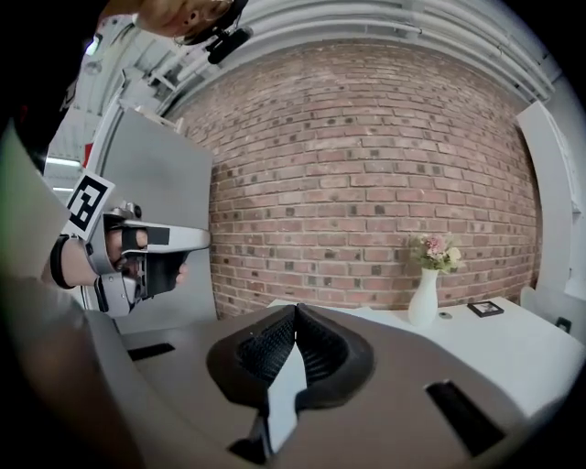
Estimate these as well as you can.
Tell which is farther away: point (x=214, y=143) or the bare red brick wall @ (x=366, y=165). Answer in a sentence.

Point (x=214, y=143) is more distant.

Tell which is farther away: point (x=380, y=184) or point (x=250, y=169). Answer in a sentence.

Point (x=250, y=169) is more distant.

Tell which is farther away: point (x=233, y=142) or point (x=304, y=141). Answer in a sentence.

Point (x=233, y=142) is more distant.

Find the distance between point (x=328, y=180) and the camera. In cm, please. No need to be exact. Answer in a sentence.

Its depth is about 56 cm.

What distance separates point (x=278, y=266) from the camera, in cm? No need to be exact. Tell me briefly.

63 cm, roughly.

